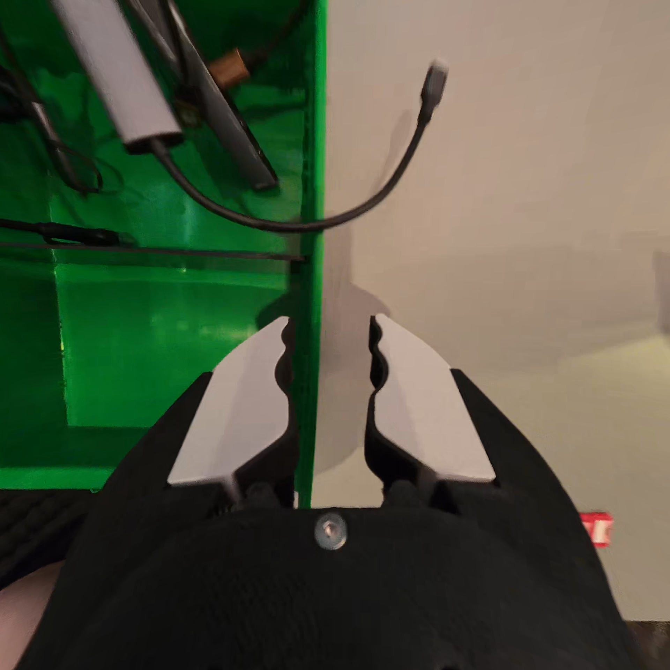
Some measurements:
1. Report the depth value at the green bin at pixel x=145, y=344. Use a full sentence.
From where the picture was taken, the green bin at pixel x=145, y=344 is about 21 cm away.
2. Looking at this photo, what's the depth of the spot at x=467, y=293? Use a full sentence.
The spot at x=467, y=293 sits 23 cm from the camera.
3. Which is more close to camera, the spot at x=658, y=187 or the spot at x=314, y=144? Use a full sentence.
Depth-wise, of the spot at x=658, y=187 and the spot at x=314, y=144, the nearer is the spot at x=314, y=144.
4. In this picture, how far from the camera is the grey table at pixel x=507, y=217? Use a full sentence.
The range from the camera to the grey table at pixel x=507, y=217 is 22 cm.
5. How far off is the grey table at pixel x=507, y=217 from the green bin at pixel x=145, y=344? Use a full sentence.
The distance of the green bin at pixel x=145, y=344 from the grey table at pixel x=507, y=217 is about 30 cm.
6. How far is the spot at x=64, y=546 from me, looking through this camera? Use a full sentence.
Seen from the camera, the spot at x=64, y=546 lies at a depth of 22 cm.
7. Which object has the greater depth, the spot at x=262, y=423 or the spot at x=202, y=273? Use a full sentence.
Of the spot at x=262, y=423 and the spot at x=202, y=273, the more remote from the camera is the spot at x=202, y=273.
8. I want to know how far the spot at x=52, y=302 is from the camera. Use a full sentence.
The spot at x=52, y=302 is at a depth of 20 cm.
